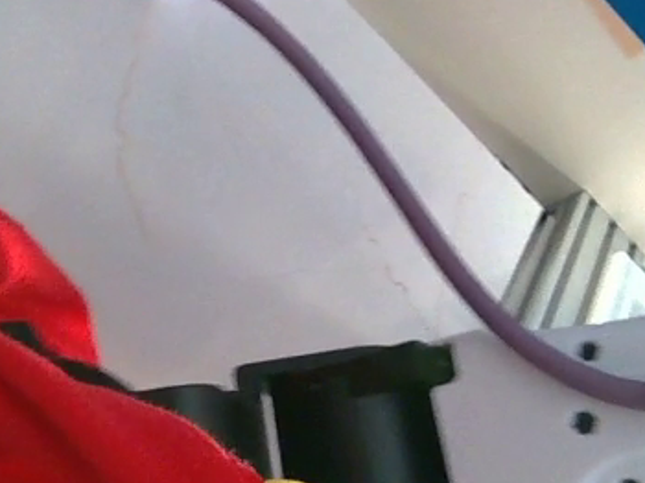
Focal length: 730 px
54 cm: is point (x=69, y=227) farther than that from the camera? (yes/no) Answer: No.
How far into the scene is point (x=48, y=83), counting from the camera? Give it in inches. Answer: 16.5 in.
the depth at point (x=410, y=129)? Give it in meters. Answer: 0.598 m.
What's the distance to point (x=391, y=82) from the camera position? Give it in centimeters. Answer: 61.0 cm.
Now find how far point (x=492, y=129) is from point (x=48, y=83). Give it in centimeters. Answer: 44.3 cm.
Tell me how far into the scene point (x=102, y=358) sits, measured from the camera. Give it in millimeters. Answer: 370 mm.
